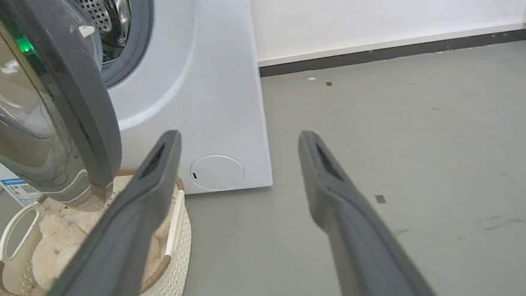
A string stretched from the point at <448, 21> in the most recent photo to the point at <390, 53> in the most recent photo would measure 7.5 inches.
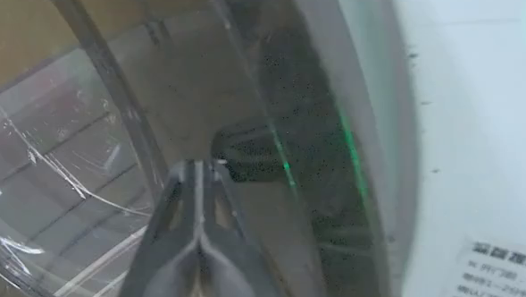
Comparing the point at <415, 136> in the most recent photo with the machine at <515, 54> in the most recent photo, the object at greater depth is the point at <415, 136> in the most recent photo.
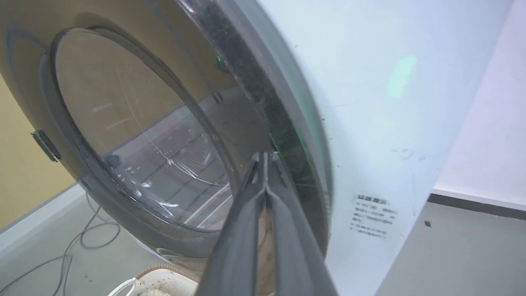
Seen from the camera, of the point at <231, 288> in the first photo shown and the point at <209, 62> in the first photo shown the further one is the point at <231, 288> in the first photo shown.
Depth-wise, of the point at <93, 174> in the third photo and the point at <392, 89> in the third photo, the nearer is the point at <392, 89> in the third photo.
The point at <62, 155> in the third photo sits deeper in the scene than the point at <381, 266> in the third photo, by 5.4 inches.
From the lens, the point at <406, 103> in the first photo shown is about 33.7 inches away.
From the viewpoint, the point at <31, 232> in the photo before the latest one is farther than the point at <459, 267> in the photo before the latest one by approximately 7.1 inches.
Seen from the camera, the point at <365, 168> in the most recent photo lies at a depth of 5.4 inches.
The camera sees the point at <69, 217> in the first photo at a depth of 20.5 inches.
